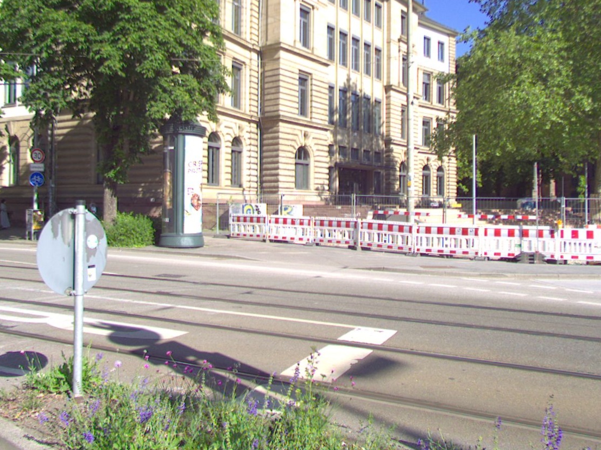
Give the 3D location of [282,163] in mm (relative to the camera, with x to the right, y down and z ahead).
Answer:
(-1130, -3766, 33842)

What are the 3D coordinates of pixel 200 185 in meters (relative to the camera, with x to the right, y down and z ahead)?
(-3.67, -1.40, 19.60)

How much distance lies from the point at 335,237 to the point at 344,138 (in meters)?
17.4

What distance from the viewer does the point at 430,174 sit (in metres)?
54.5

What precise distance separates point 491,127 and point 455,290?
2423 centimetres

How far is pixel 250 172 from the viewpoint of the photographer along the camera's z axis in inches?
1337

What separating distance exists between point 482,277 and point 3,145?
2994 centimetres

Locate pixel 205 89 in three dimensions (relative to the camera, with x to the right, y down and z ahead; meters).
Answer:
(-4.07, -5.64, 22.69)

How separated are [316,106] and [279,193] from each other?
23.2 ft

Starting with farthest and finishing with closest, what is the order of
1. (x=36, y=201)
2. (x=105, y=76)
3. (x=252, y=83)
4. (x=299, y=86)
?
(x=299, y=86)
(x=252, y=83)
(x=36, y=201)
(x=105, y=76)

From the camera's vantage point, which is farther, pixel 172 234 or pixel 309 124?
pixel 309 124

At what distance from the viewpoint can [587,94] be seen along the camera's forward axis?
86.2 ft

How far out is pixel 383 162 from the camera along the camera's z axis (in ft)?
149

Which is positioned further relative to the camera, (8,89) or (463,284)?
(8,89)

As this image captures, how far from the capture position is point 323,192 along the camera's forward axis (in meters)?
37.7

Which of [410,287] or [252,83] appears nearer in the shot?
[410,287]

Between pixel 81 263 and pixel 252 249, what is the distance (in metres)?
7.01

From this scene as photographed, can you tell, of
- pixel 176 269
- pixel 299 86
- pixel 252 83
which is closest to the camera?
pixel 176 269

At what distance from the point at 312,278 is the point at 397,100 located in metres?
37.0

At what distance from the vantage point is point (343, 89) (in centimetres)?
4074

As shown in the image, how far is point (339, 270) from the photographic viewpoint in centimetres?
1395

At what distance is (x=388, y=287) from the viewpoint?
34.8 feet

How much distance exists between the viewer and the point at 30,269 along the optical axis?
12.7m
